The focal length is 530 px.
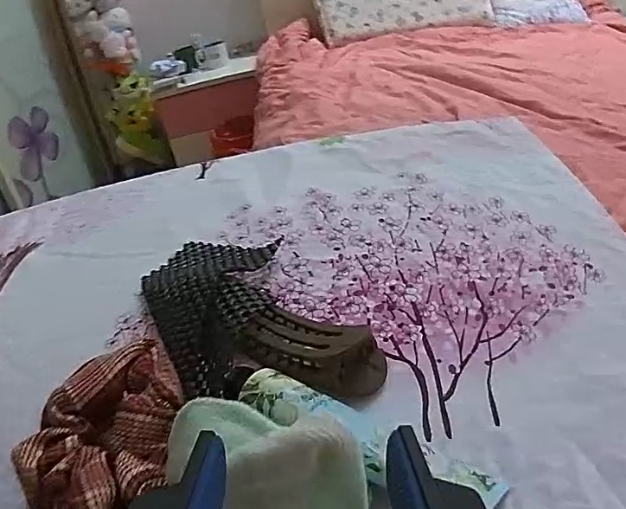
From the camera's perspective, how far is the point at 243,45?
2159mm

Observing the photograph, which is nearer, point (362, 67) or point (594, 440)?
point (594, 440)

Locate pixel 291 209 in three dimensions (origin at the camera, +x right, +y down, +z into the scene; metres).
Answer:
(-0.014, -0.030, 0.357)

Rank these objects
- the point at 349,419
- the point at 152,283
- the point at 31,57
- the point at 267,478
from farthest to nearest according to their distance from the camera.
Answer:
the point at 31,57, the point at 152,283, the point at 349,419, the point at 267,478

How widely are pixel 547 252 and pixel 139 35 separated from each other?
7.324ft

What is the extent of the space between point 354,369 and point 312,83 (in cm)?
132.9

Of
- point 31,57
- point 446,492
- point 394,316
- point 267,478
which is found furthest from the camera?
point 31,57

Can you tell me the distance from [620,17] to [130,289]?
2.25 m

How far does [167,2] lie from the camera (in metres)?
2.03

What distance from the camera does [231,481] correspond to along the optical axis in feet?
0.45

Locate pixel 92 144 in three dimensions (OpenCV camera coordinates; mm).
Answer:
(-995, -515, 2253)

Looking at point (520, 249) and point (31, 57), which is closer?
point (520, 249)

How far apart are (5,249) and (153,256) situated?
0.17m

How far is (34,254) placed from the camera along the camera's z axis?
380 mm

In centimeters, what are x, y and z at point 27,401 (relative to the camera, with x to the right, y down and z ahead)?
(-15.0, 7.3, 24.3)

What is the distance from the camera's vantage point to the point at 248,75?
6.113 feet

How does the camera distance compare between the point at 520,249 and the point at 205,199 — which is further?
the point at 205,199

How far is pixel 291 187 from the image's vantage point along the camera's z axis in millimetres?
384

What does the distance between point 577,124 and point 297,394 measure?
42.33 inches

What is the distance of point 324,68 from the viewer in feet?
5.14

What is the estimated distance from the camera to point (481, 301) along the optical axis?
0.25 m

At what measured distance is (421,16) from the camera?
5.949 ft

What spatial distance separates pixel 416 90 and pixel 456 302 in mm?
1170
